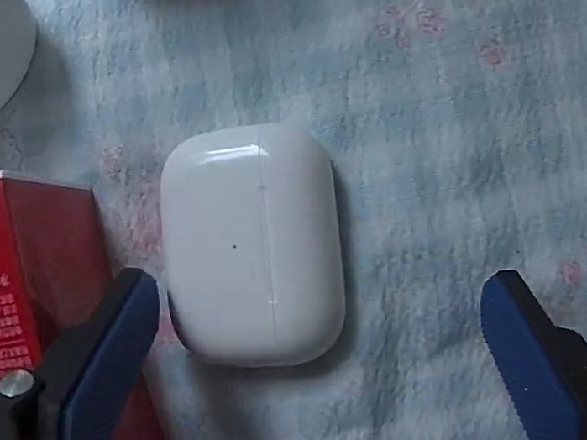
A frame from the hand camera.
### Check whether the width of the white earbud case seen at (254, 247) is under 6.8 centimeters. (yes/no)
Yes

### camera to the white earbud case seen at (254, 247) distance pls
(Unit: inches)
Approx. 4.6 inches

